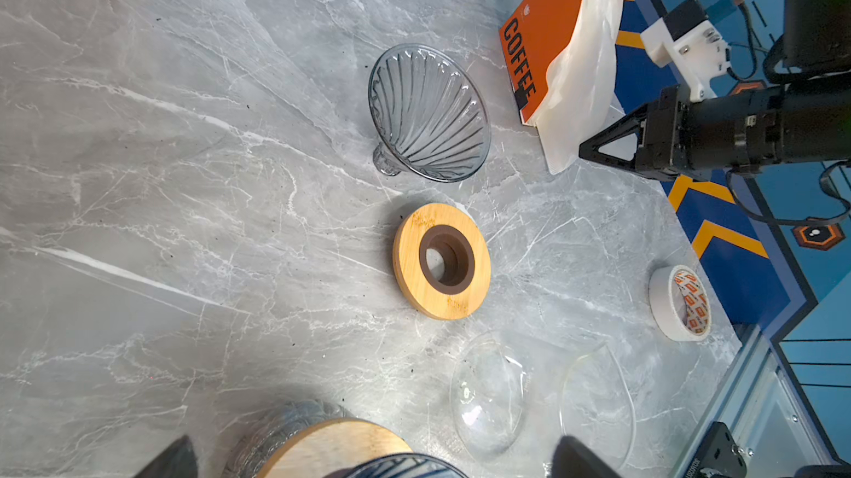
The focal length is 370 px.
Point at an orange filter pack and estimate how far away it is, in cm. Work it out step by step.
Position in the image: (546, 30)
Endpoints: (501, 42), (615, 56)
Apparent span = sqrt((615 - 501)**2 + (56 - 42)**2) = 115 px
Actual span ~ 13.1 cm
Distance = focal length * actual span / apparent span = 370 * 13.1 / 115 = 42.1 cm
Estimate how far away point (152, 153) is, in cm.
27.2
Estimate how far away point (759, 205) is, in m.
0.536
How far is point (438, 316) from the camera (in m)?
0.314
